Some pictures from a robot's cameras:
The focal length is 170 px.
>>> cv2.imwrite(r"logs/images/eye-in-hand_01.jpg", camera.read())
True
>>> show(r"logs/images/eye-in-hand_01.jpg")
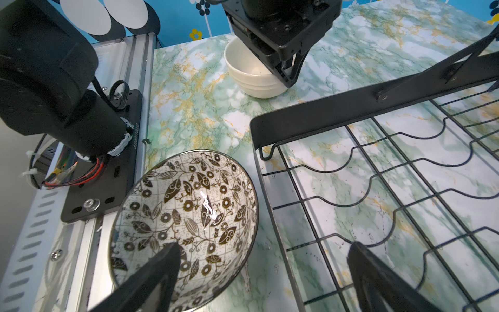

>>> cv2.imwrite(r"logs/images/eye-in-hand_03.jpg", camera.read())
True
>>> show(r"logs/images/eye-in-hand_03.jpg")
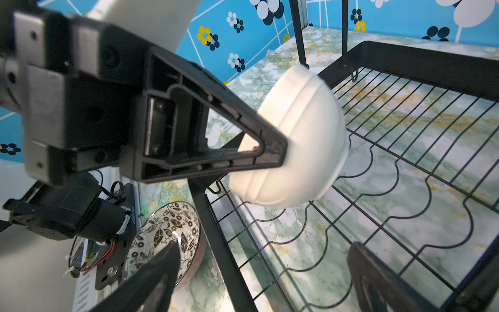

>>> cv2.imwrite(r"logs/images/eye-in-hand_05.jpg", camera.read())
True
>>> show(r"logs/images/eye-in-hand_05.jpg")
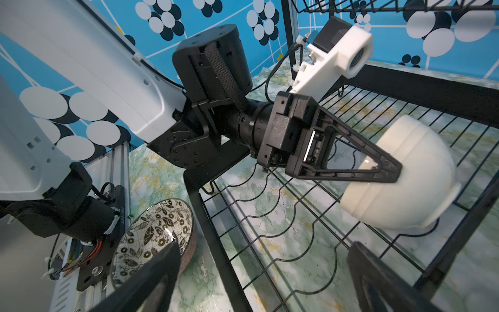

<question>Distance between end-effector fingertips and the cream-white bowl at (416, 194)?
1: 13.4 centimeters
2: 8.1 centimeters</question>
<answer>1</answer>
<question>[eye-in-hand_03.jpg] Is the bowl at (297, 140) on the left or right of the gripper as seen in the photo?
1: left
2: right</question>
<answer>2</answer>
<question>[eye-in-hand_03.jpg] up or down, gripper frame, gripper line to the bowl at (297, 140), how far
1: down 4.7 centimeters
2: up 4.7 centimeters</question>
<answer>2</answer>
